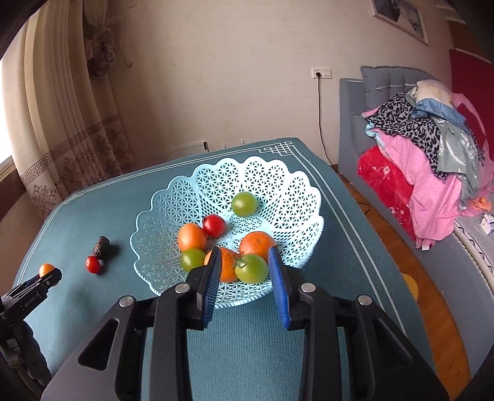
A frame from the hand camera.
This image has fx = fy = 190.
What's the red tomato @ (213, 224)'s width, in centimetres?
approx. 2.9 centimetres

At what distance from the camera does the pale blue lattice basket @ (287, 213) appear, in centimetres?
approx. 23.1 centimetres

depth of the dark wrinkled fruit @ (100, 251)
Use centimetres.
approx. 21.8 centimetres

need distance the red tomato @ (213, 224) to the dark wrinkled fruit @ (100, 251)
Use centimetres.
approx. 18.6 centimetres

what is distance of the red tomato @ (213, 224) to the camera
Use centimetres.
approx. 22.6 centimetres

